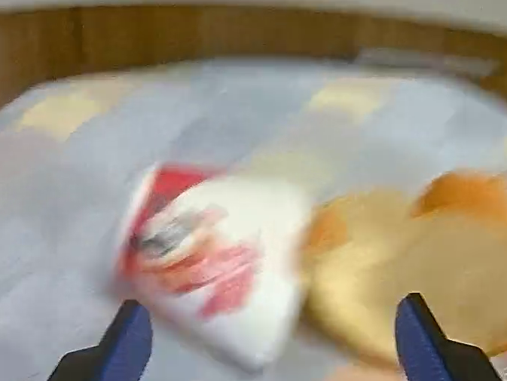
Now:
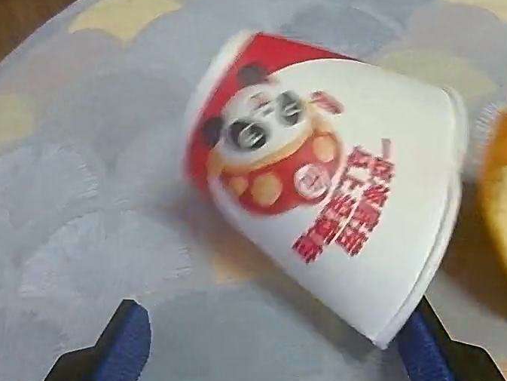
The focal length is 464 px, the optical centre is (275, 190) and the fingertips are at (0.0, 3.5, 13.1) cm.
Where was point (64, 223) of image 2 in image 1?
[24, 276]
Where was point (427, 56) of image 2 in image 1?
[289, 156]
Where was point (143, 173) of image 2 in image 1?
[82, 242]
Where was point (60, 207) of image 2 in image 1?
[21, 265]
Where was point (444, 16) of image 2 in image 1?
[308, 120]
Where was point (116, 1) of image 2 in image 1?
[53, 102]
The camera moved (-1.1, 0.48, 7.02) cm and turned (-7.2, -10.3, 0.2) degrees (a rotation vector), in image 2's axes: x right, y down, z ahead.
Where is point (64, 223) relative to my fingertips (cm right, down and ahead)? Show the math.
In image 1: (24, 276)
Lens distortion: too large to triangulate
Depth ≈ 14.5 cm
Right of the camera ≈ -7.1 cm
Down from the camera ≈ 1.1 cm
Offset = (right, down, depth) - fingertips = (-7.1, 1.1, 14.5) - (0.0, 3.5, 13.1) = (-7.1, -2.4, 1.4) cm
If I closed now, would that point be between the fingertips? no
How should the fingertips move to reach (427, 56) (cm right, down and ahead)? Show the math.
In image 1: (289, 156)
Lens distortion: too large to triangulate
Depth ≈ 19.5 cm
Right of the camera ≈ 6.9 cm
Down from the camera ≈ -6.0 cm
Offset = (right, down, depth) - fingertips = (6.9, -6.0, 19.5) - (0.0, 3.5, 13.1) = (6.9, -9.5, 6.4) cm
If I closed now, would that point be between the fingertips? no
